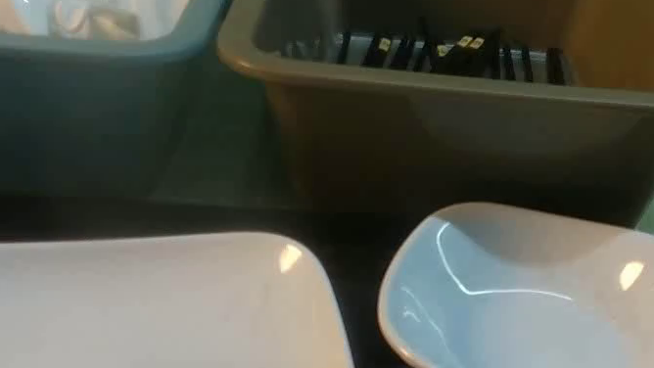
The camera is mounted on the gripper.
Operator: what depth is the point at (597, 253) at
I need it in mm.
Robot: approximately 372 mm
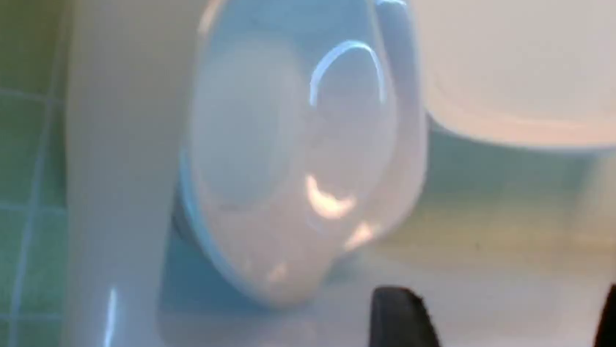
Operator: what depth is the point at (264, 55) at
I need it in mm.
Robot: approximately 276 mm
